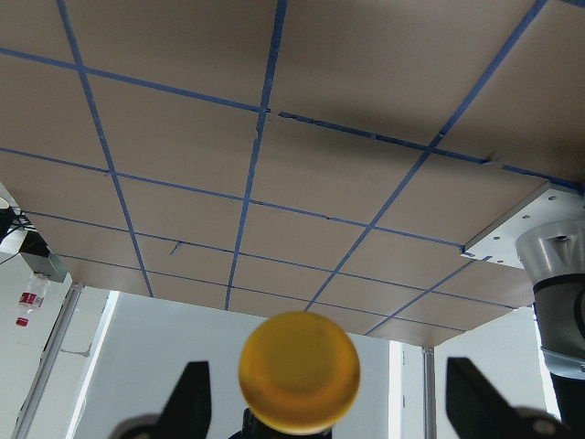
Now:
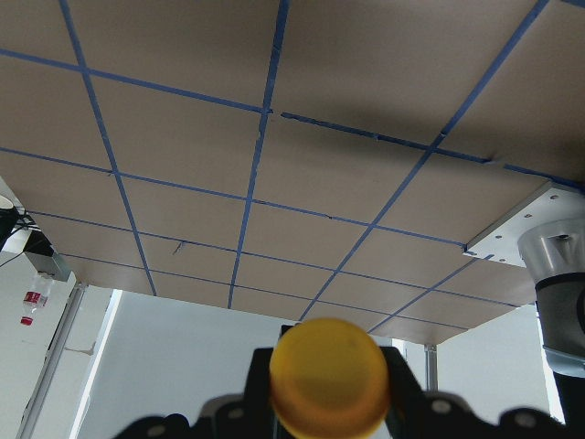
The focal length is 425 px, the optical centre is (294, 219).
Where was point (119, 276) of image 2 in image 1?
[115, 277]
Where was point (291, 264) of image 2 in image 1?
[288, 265]
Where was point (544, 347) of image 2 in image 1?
[542, 348]
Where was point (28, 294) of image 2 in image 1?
[24, 294]
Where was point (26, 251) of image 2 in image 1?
[21, 251]
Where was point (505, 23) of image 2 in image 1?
[504, 22]
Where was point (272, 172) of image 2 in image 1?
[270, 172]
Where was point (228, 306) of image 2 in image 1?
[226, 308]
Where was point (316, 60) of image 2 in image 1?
[315, 60]
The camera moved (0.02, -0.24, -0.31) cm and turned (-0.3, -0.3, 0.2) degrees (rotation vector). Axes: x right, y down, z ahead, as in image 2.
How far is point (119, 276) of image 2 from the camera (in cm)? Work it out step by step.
Same point in image 1: (115, 277)
Lens distortion: small
Corrected for the turn = (115, 277) rotated by (0.3, 0.3, -0.2) degrees = (118, 275)
Disparity in x = 118 - 119 = -1 px, too small to triangulate
Estimated depth: about 127.8 cm
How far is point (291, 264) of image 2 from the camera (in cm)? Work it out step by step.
Same point in image 1: (288, 265)
Lens distortion: small
Corrected for the turn = (288, 265) rotated by (0.3, 0.3, -0.2) degrees = (290, 263)
Disparity in x = 290 - 291 = -1 px, too small to triangulate
Estimated depth: about 103.0 cm
